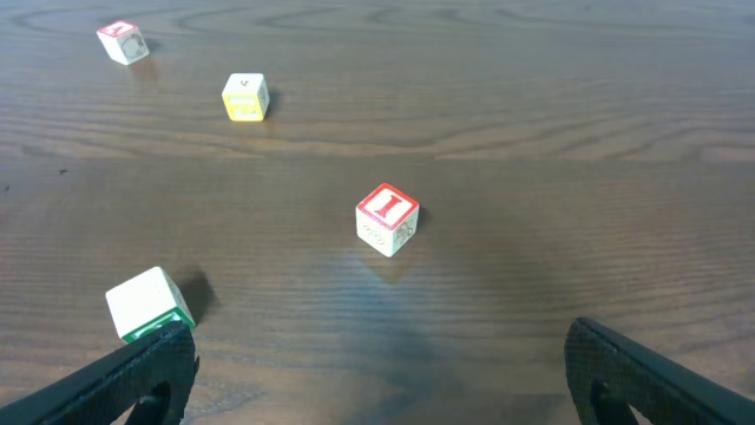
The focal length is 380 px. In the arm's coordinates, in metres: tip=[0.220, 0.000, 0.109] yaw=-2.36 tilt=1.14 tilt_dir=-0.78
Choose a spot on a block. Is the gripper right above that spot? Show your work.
Block: pixel (244, 92)
Spot straight below the gripper: below the image
Offset right in the image ≈ -0.114 m
Offset up in the image ≈ 0.251 m
Image right, in the arm's axes = (cos(yaw), sin(yaw)) = (cos(-2.36), sin(-2.36)) = (-0.710, -0.704)
Image up, in the arm's axes = (-sin(yaw), cos(yaw)) = (0.704, -0.710)
Move = offset right × image right + offset up × image up = -0.114 × (-0.710, -0.704) + 0.251 × (0.704, -0.710) = (0.258, -0.098) m
New position = tip + move = (0.220, 0.000) + (0.258, -0.098) = (0.478, -0.098) m
Length of the move = √(0.258² + (-0.098)²) = 0.276 m
Lined up (within 0.02 m)? 0.276 ≥ 0.02, so no
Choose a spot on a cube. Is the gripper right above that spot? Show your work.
Cube: pixel (386, 210)
Spot straight below the gripper: below the image
Offset right in the image ≈ 0.005 m
Offset up in the image ≈ 0.122 m
Image right, in the arm's axes = (cos(yaw), sin(yaw)) = (cos(-2.36), sin(-2.36)) = (-0.710, -0.704)
Image up, in the arm's axes = (-sin(yaw), cos(yaw)) = (0.704, -0.710)
Move = offset right × image right + offset up × image up = 0.005 × (-0.710, -0.704) + 0.122 × (0.704, -0.710) = (0.082, -0.090) m
New position = tip + move = (0.220, 0.000) + (0.082, -0.090) = (0.302, -0.090) m
Length of the move = √(0.082² + (-0.090)²) = 0.122 m
Lined up (within 0.02 m)? 0.122 ≥ 0.02, so no
